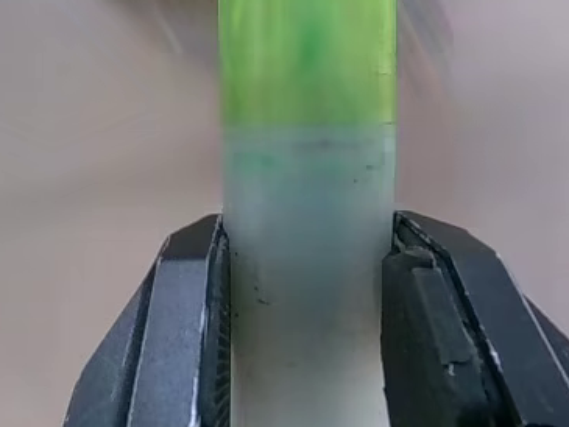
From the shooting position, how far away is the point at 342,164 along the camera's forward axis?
0.09 meters

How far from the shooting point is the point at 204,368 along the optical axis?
0.209ft

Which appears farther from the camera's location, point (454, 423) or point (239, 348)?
point (239, 348)

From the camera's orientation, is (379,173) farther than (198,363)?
Yes

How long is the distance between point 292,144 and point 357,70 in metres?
0.01

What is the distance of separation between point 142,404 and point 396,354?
34 millimetres

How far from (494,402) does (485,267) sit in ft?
0.06

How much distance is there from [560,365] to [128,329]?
0.04 meters

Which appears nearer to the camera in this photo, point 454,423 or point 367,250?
point 454,423

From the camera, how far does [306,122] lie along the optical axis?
8.5 cm

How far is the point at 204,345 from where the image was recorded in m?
0.07

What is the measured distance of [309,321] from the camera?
0.09 metres

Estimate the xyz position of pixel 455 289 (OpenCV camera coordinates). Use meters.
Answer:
(0.020, 0.009, 0.073)

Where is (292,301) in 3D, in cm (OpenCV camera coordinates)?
(0.1, 1.3, 9.0)

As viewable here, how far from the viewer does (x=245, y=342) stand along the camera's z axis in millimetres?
91

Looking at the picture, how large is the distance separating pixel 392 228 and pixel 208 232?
27 millimetres

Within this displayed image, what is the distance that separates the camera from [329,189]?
0.09 meters

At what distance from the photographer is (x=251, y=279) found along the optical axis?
8.9 cm

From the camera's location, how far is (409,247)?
0.09 meters

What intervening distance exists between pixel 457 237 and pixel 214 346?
37mm

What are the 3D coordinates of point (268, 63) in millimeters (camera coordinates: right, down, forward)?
(-2, -21, 83)
